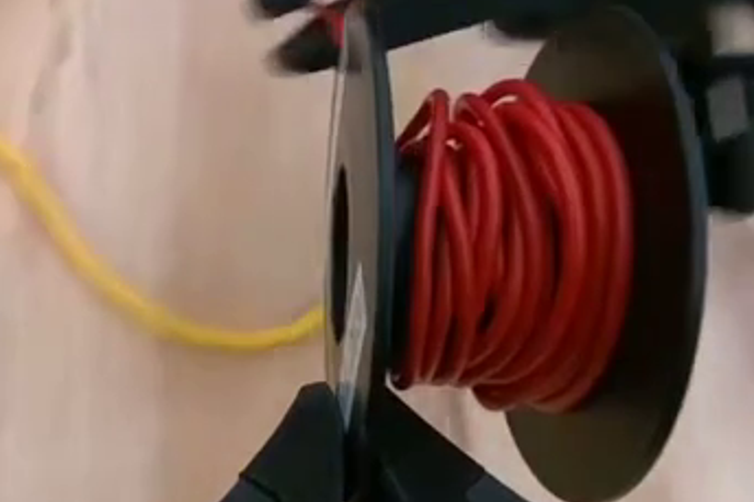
Prompt: Relative to the gripper's current aim, how far over and up or down is the round black reel at pixel (603, 64) (millimetres)? Format: JSON Count right and down as positive.
Response: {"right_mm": 36, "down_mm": -51}

Prompt: Along the approach axis, how far is the round black reel at pixel (603, 64) ahead of the jaws (millimetres)? Format: JSON
Response: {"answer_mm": 10}

